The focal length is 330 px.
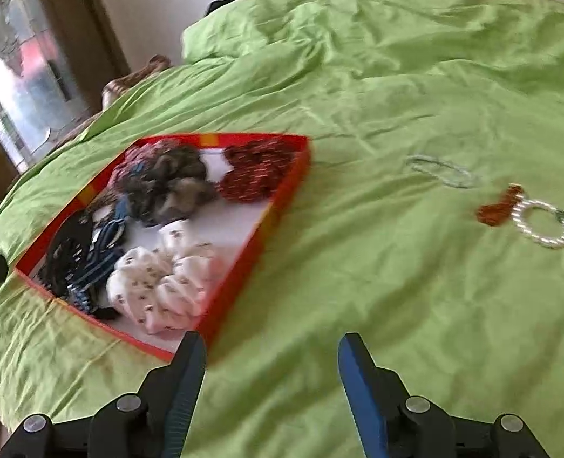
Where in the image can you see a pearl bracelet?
(543, 223)

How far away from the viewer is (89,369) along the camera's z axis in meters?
0.21

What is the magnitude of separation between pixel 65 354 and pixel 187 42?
748 mm

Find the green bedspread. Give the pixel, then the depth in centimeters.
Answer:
(439, 313), 20.1 centimeters

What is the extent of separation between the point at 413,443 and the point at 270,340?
15.1 cm

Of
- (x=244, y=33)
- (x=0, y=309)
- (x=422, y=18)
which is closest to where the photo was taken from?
(x=0, y=309)

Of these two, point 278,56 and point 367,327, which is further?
point 278,56

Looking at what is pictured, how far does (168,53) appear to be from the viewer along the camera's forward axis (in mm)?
1069

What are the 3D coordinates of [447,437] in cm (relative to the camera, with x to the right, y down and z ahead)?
(3.9, 4.7, 5.9)

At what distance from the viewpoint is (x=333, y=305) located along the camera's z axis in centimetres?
21.9

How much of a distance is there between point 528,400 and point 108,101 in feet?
2.91

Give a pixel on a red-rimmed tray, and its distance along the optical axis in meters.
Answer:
(272, 213), 0.278 meters

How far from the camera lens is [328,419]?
0.16 metres

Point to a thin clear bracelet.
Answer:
(442, 170)

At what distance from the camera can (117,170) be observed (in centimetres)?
37.3

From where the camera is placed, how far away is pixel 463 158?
1.035 ft

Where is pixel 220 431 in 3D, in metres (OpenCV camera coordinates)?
(-0.036, 0.118, 0.166)

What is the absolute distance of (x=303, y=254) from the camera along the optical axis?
26.2cm

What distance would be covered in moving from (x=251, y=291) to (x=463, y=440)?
0.20 meters

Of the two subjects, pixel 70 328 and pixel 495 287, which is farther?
pixel 70 328

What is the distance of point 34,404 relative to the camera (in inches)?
7.51
